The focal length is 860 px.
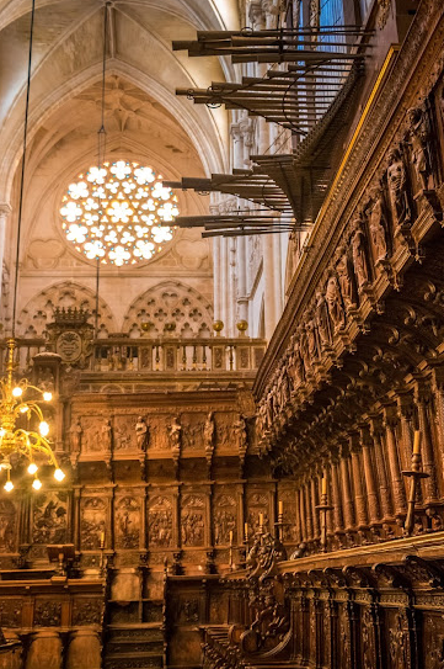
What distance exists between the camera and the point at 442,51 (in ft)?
15.2

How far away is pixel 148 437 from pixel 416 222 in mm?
10293

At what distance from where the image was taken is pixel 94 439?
14606mm

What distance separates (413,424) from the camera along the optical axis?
730 cm

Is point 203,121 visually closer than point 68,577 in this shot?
No

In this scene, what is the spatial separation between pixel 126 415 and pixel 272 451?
2775 mm

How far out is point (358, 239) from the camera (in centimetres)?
630

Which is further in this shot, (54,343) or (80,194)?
(80,194)

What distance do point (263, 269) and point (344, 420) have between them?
10.1m

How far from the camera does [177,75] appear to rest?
2770 centimetres

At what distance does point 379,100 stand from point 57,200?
2619 cm

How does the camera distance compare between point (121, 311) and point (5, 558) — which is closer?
point (5, 558)

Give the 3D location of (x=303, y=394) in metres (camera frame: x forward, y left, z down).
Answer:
(9.34, -0.89, 0.66)

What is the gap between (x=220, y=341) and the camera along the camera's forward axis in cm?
1749

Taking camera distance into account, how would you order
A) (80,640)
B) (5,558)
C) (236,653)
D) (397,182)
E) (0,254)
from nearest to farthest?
(397,182) → (236,653) → (80,640) → (5,558) → (0,254)

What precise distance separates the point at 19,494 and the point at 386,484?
8.18 m

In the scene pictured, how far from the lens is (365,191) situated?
6397 mm

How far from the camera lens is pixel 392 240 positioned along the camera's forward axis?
5.56 m

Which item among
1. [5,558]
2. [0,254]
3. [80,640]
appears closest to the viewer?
[80,640]

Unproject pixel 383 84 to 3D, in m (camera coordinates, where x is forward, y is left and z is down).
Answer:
(5.88, -1.12, -1.73)

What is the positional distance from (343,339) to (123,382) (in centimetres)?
984

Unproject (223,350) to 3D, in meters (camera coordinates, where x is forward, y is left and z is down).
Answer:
(17.84, -0.03, 0.33)

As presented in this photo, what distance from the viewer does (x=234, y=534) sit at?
1434 cm
